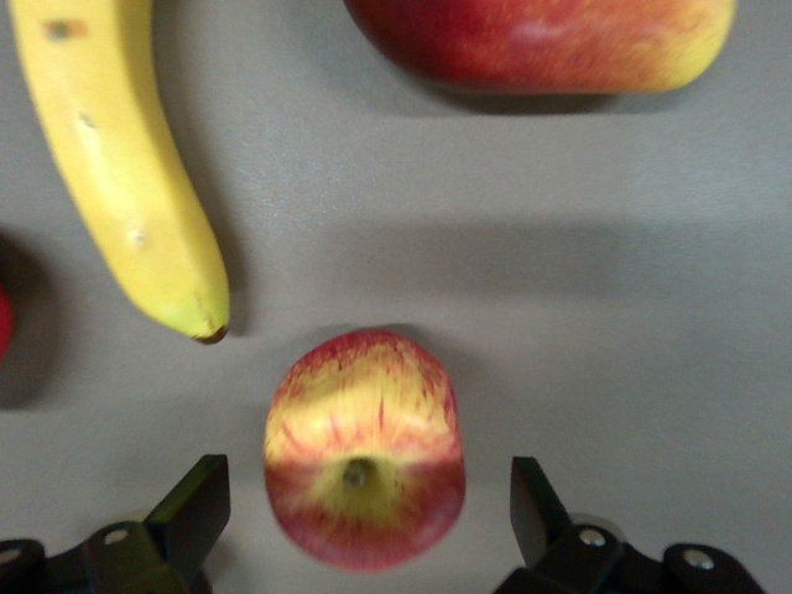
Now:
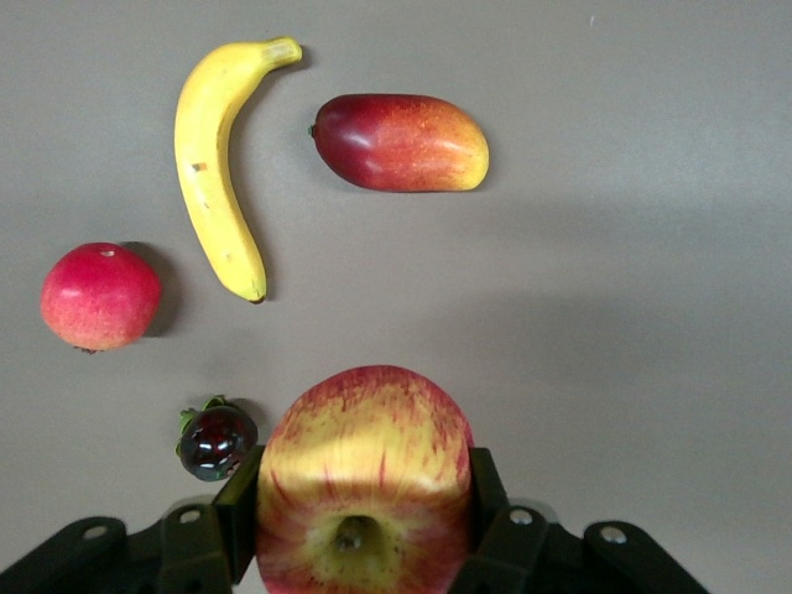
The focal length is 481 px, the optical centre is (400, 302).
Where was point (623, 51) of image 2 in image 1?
out of view
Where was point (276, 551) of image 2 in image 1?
moved
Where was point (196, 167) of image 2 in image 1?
[58, 30]
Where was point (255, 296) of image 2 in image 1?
[205, 327]
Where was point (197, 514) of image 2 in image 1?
on the gripper
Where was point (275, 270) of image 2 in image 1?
[248, 276]
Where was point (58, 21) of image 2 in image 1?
out of view
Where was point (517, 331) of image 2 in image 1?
[723, 389]
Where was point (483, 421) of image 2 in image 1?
hidden
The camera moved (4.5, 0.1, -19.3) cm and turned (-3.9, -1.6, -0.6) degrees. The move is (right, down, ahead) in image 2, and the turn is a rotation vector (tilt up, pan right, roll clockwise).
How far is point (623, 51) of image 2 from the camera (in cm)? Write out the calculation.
Match in image 1: out of view, so can't triangulate
Estimated depth ≈ 33.9 cm
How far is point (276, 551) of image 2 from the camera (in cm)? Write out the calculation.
Match in image 1: it moved, so can't triangulate
Estimated depth ≈ 12.2 cm
